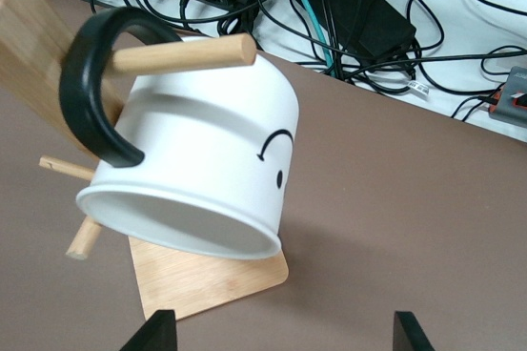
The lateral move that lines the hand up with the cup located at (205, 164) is 3.1 cm to the left.
